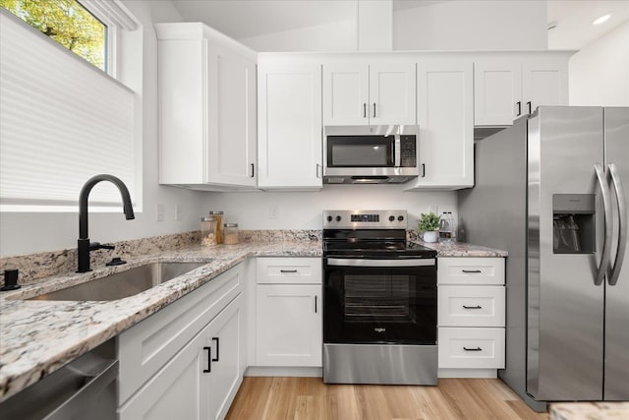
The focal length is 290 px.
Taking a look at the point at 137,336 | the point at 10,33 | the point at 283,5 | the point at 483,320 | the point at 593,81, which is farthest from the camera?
the point at 593,81

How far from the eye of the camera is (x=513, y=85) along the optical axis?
7.43 feet

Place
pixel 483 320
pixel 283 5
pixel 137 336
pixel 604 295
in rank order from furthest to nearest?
pixel 283 5
pixel 483 320
pixel 604 295
pixel 137 336

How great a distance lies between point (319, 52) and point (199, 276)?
6.20 feet

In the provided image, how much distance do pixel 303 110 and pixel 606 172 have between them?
6.36 feet

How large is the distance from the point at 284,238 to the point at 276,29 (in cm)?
190

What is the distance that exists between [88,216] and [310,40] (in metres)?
2.29

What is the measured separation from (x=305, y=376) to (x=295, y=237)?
3.61ft

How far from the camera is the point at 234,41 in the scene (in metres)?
2.15

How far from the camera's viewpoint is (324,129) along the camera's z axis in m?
2.24

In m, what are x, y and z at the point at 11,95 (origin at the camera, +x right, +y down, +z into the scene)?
(-1.18, -0.44, 1.13)

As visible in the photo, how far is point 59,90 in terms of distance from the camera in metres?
1.34

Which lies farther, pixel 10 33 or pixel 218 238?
pixel 218 238

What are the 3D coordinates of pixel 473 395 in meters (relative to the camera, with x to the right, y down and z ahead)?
(1.02, 1.19, 1.86)

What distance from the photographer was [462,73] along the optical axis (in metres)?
2.27

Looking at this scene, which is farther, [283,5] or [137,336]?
[283,5]

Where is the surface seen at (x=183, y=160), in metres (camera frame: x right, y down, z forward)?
(-0.92, -0.35, 2.04)

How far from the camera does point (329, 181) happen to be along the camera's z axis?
98.4 inches

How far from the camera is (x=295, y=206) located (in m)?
2.67

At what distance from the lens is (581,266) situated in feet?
5.43

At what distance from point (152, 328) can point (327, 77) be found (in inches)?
81.1

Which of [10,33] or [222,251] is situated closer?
[10,33]

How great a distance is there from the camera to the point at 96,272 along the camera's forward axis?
50.0 inches
